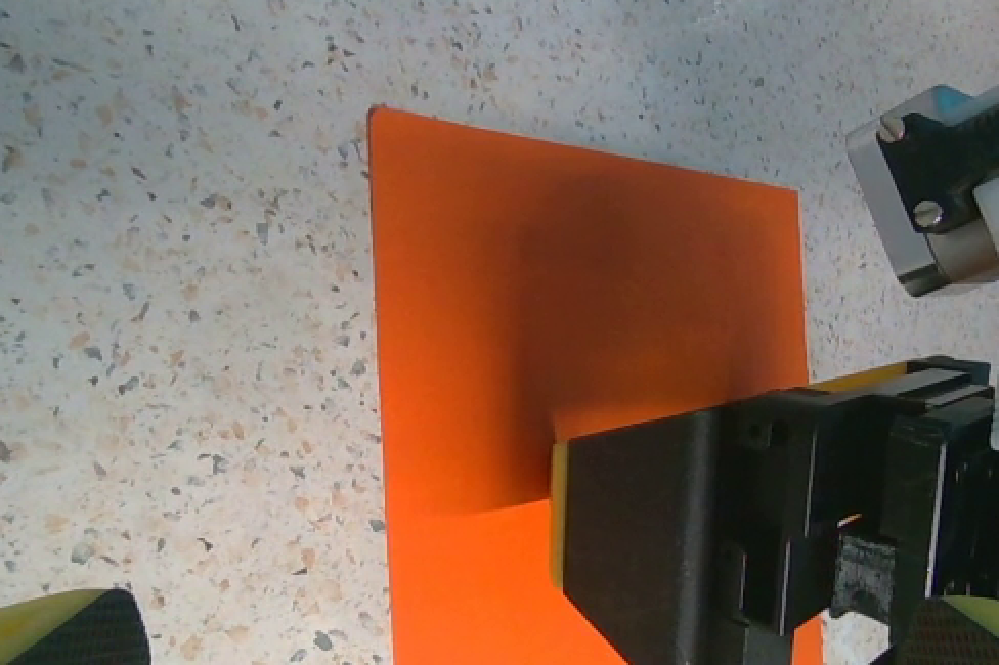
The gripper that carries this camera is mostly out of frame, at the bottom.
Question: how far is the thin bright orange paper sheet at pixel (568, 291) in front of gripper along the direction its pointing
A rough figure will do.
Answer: About 5 inches along the axis.

